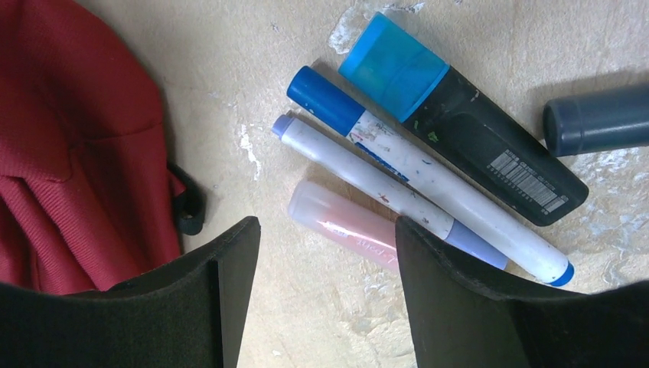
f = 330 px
- After rotating the image 360 degrees, is the lilac-capped white marker @ 368,180 on the right or left of the dark marker @ 598,118?
= left
- Compared with the dark marker @ 598,118, which side edge of the frame is the blue cap @ 396,67 closer to, right or left?
= left
- Would a small pan to the left move the bag @ 70,153 closer to the edge of the picture?
= no
